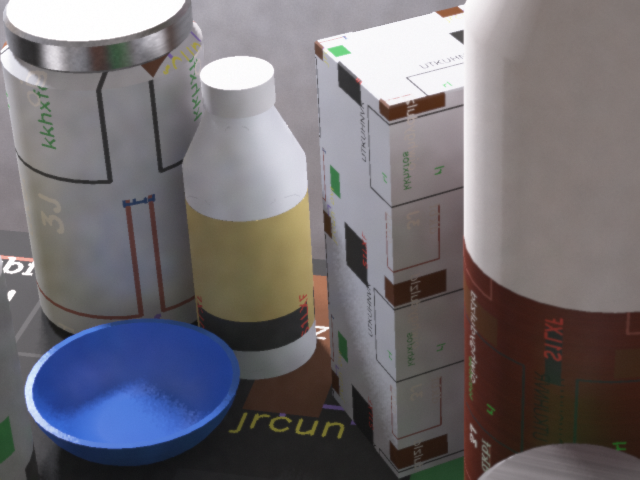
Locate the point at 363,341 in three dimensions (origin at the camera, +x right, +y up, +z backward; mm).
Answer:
(17, -40, -680)

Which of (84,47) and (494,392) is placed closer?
(494,392)

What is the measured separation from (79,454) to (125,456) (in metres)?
0.020

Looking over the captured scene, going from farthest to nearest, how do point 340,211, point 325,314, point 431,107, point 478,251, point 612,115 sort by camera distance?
point 325,314 → point 340,211 → point 431,107 → point 478,251 → point 612,115

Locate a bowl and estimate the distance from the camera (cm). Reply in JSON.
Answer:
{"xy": [133, 390], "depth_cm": 73.7}

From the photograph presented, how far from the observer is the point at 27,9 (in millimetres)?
720

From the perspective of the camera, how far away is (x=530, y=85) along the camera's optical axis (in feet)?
1.570

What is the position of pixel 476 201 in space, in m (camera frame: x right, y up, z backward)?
(0.048, 0.012, -0.521)

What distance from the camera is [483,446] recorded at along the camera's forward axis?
22.23 inches

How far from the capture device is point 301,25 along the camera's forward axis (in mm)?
980

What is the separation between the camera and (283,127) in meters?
0.706

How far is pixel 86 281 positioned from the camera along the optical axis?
75.0 centimetres

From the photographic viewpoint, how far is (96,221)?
73.2cm

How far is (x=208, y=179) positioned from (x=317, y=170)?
334 millimetres

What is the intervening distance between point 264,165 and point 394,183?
0.098m

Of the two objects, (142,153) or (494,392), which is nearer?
(494,392)

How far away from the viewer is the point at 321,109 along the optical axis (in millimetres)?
655

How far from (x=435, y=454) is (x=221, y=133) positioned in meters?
0.156

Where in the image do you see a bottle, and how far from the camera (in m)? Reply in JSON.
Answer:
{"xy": [250, 222], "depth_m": 0.703}
